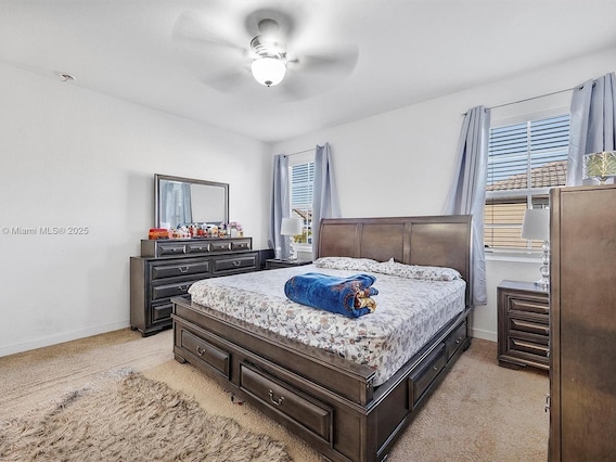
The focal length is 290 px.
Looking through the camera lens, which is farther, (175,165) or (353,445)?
(175,165)

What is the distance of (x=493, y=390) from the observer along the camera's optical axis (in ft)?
7.86

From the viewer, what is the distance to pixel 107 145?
140 inches

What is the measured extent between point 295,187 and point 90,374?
3986 millimetres

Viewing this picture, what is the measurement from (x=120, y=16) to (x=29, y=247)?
2.51 m

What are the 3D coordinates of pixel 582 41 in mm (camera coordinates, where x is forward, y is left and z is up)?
(2666, -2397, 1656)

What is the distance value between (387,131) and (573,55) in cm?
191

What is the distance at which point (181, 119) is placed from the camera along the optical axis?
4.27 m

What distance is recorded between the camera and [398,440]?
71.2 inches

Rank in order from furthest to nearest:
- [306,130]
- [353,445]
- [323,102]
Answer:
1. [306,130]
2. [323,102]
3. [353,445]

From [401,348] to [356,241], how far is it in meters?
2.45

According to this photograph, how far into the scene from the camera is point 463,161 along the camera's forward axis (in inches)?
137

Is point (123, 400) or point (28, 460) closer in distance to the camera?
point (28, 460)

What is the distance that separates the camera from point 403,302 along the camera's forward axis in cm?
212

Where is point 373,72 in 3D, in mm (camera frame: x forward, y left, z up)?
(3081, -675, 1655)

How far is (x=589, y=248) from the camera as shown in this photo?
1214mm

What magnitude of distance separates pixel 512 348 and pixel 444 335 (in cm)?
90

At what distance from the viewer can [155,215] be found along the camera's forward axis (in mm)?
3921

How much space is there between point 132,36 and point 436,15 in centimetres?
246

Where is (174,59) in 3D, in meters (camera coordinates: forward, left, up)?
(2.76, 1.29, 1.65)

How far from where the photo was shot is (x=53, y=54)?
265 cm

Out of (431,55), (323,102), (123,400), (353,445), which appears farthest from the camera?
(323,102)

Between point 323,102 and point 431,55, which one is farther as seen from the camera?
point 323,102
